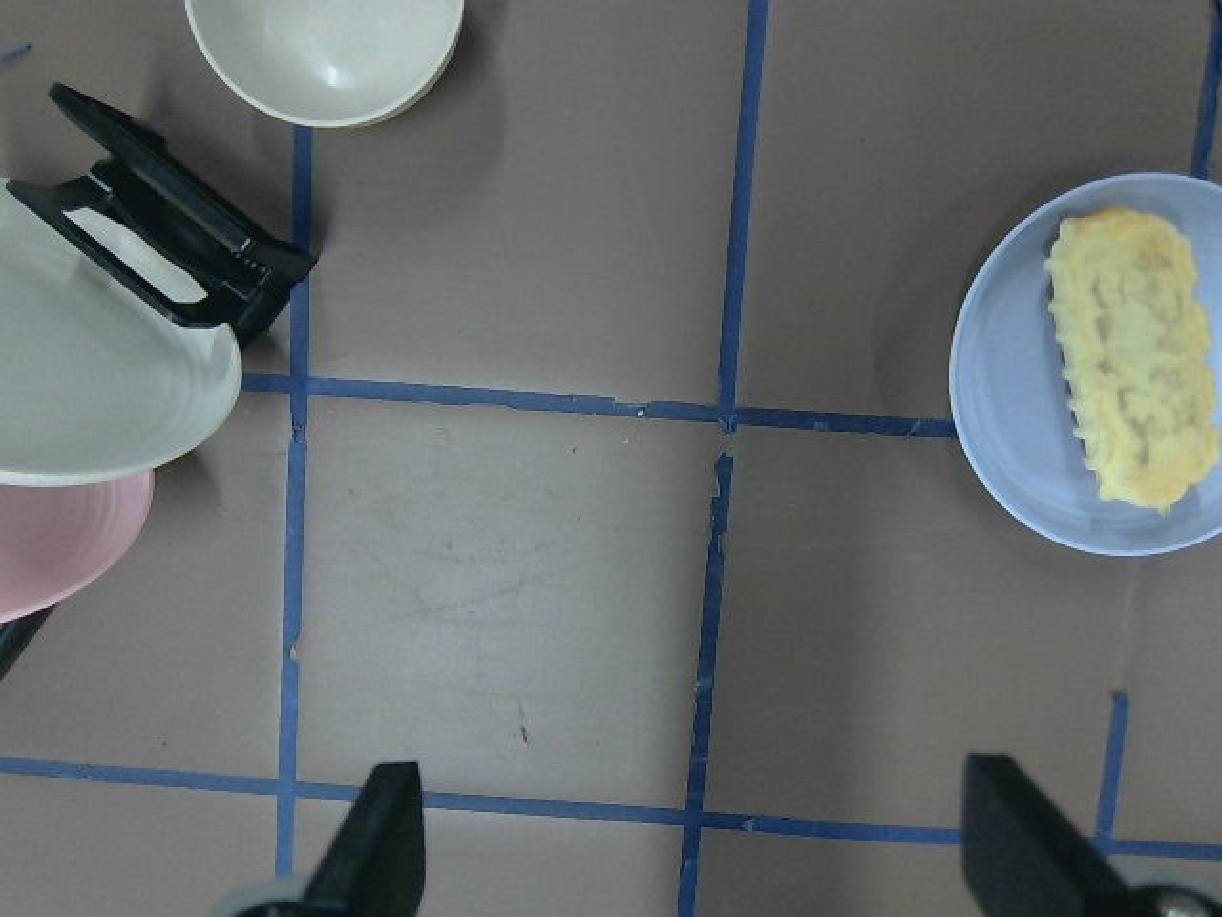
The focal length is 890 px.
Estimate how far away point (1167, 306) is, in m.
0.434
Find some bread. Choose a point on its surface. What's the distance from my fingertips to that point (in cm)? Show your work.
Where the fingertips would meet: at (684, 779), depth ≈ 16.0 cm
Bread: at (1131, 319), depth ≈ 43.6 cm
Forward = object depth - fingertip depth = 43.6 - 16.0 = 27.6 cm
Right of the fingertips ≈ 24.2 cm
Down from the fingertips ≈ -12.8 cm
Distance = √(forward² + right² + down²) = √(27.6² + 24.2² + (-12.8)²) = 38.9 cm
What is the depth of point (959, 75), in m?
0.470
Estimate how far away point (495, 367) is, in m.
0.493
